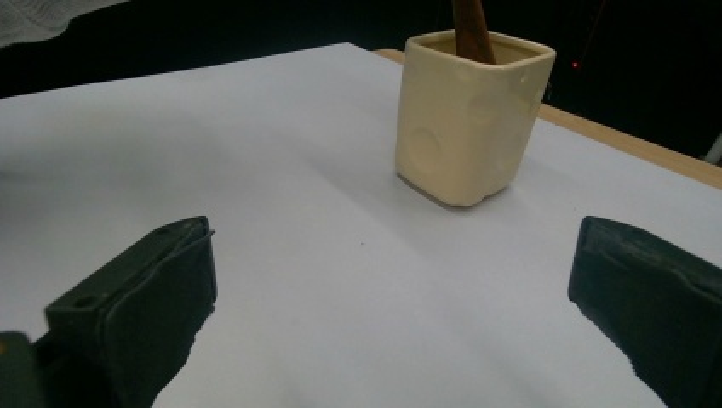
Where in the image do you see the cup, and how far from the camera (in cm)? It may not be in the frame, in which case answer 'unknown'. Answer: (464,119), 23.4 centimetres
Depth of point (433,43) from the viewer? Answer: About 26.9 centimetres
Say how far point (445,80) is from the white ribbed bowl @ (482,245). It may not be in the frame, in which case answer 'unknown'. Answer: unknown
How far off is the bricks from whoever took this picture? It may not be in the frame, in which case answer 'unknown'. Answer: unknown
Does the camera see point (303,123) at a greater distance than point (513,317)? Answer yes or no. Answer: Yes
I need to know: is the handle nearer the camera than point (554,29) is? Answer yes or no. It may not be in the frame, in which case answer 'unknown'. Answer: Yes
